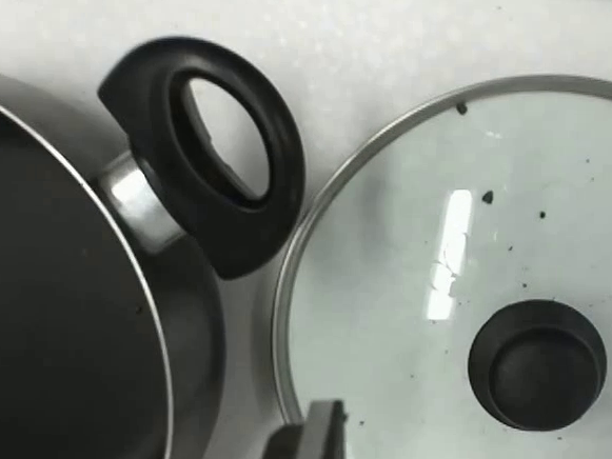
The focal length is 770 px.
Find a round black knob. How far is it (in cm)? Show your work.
Position in the image: (538, 353)
Endpoints: (468, 365), (605, 365)
Apparent size = 605 - 468 = 137 px
Actual size ~ 6.2 cm
Distance = focal length * actual size / apparent size = 770 * 6.2 / 137 = 34.8 cm
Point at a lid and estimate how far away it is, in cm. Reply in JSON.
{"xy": [544, 295], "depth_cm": 36.7}
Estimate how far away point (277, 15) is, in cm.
36.0
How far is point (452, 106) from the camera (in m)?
0.350
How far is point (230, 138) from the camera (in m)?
0.361
